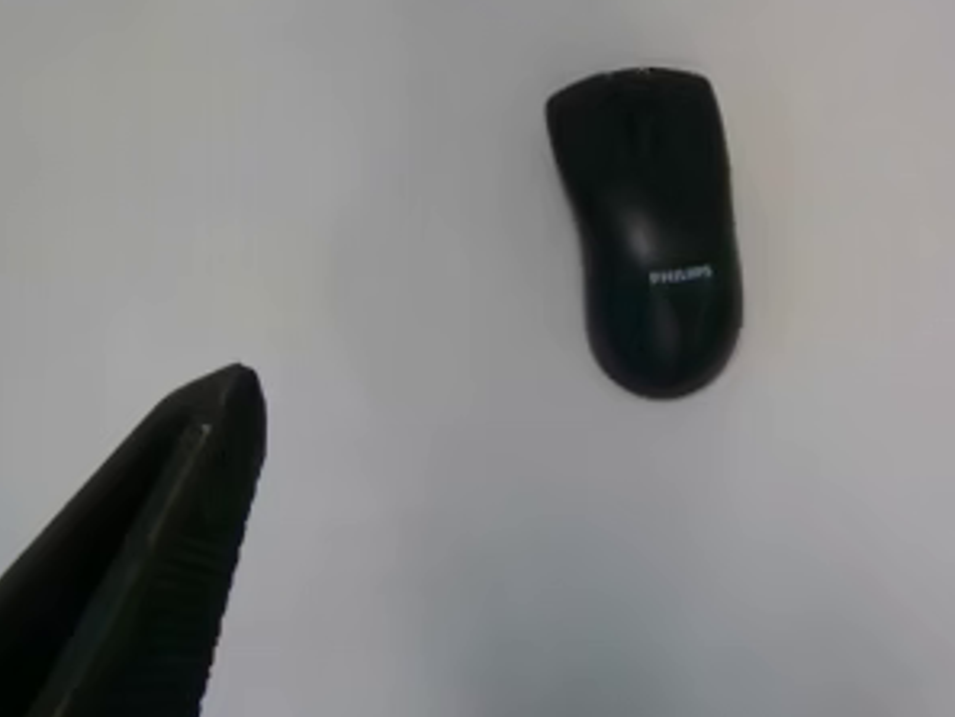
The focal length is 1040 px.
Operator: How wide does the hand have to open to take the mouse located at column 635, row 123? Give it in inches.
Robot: That'd be about 2.0 inches.
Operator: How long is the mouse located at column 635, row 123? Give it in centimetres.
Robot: It comes to about 10.9 centimetres.
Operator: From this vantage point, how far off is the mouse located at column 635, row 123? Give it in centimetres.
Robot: It's 33.9 centimetres away.
